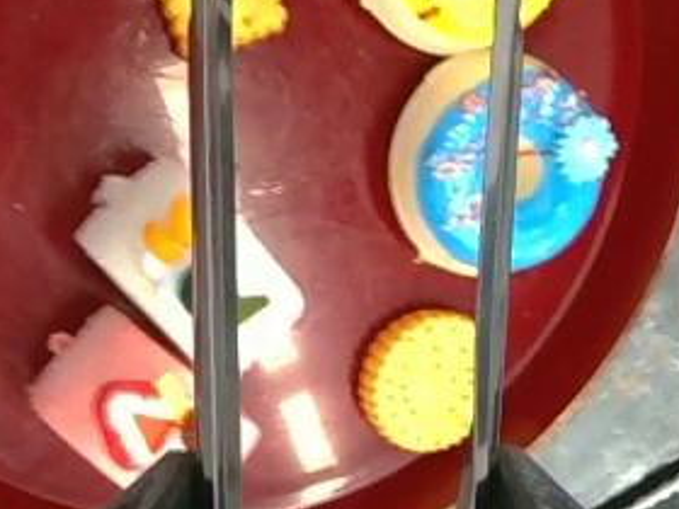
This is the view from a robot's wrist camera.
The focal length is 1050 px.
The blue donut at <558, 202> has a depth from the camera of 32.5 centimetres.
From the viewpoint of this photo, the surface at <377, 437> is 34.8 centimetres away.
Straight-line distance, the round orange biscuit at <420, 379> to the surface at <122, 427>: 11.5 centimetres.
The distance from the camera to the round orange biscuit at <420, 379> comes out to 34.0 centimetres.
